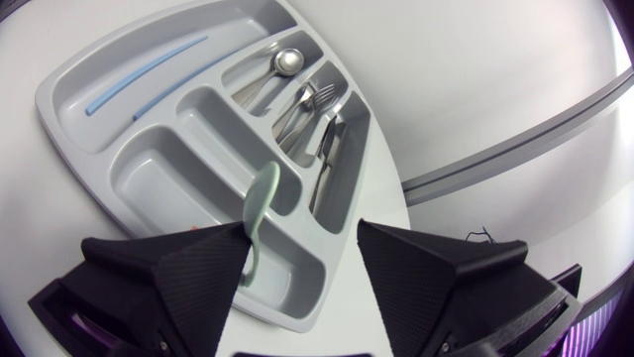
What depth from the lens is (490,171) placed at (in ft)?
1.326

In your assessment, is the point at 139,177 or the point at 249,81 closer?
the point at 139,177

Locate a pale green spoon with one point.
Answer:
(263,202)

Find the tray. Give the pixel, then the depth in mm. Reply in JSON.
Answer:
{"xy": [150, 173], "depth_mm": 138}

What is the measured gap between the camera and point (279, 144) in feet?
0.826

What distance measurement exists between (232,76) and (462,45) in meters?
0.598

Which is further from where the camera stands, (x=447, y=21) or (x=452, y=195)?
(x=452, y=195)

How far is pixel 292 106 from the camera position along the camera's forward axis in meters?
0.298

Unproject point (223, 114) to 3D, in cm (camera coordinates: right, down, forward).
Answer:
(-6.9, -4.3, 17.3)

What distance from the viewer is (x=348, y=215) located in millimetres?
231

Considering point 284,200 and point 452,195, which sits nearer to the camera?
point 284,200

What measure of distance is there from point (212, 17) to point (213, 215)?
0.757 feet

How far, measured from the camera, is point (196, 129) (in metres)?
0.173

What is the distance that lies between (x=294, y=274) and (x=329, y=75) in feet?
0.978

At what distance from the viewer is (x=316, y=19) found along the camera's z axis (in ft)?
1.687

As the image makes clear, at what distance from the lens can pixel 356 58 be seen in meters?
0.570

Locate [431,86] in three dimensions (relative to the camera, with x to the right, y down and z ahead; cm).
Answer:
(36.3, -23.6, 56.2)

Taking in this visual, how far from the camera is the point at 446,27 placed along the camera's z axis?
427 mm

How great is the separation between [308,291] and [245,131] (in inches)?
5.97
